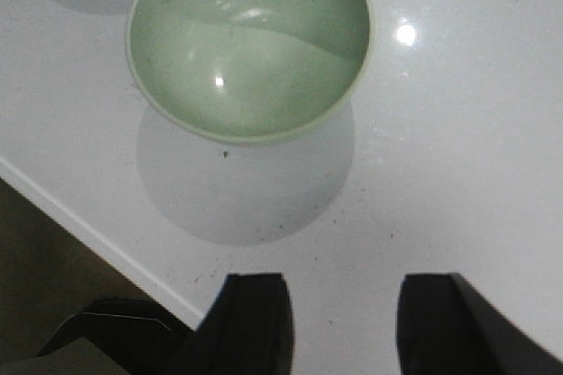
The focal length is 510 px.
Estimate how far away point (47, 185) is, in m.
0.320
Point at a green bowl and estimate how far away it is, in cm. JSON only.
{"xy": [247, 35], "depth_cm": 34.2}
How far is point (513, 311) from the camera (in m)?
0.295
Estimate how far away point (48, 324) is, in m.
1.009
